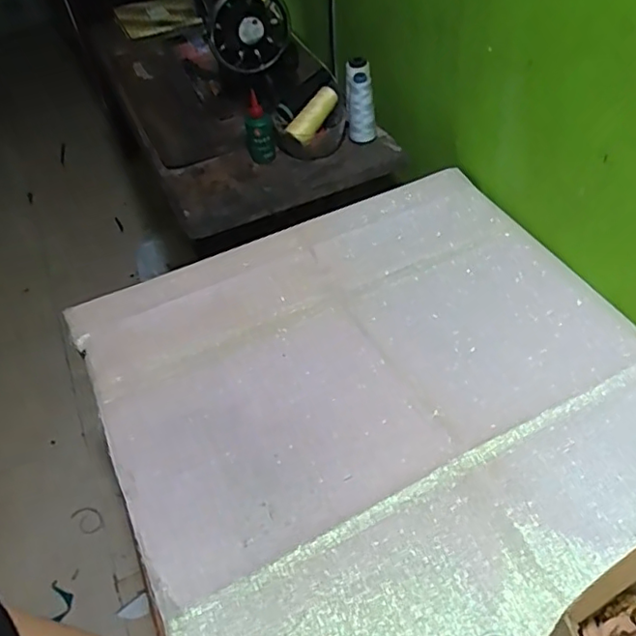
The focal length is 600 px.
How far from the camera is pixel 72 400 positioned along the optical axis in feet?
5.784

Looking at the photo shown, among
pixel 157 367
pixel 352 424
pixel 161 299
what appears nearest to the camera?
pixel 352 424

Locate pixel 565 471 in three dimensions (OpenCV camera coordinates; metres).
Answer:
(0.251, 0.155, 0.605)

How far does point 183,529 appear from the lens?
598 millimetres

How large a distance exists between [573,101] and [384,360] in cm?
38.2

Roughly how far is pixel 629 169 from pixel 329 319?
0.388 metres

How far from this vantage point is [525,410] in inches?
25.79

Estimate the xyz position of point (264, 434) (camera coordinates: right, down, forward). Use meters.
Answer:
(-0.058, 0.126, 0.661)

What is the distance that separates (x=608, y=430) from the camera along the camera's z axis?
0.634 metres

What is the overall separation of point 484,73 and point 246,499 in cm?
65.2

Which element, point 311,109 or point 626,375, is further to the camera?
point 311,109

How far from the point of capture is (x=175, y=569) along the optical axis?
57.2 centimetres

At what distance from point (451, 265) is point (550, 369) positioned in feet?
0.665

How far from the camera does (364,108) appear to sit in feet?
3.297

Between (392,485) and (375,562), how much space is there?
7.9 centimetres

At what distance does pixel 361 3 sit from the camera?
116.9 cm

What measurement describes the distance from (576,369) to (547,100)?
0.343 meters

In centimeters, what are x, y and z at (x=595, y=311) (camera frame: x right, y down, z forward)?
(34.4, -0.8, 73.4)

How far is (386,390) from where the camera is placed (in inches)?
27.26

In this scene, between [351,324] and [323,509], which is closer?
[323,509]

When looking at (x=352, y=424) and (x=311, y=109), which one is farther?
(x=311, y=109)

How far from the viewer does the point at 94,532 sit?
56.41 inches

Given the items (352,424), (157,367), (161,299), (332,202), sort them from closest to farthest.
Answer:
1. (352,424)
2. (157,367)
3. (161,299)
4. (332,202)
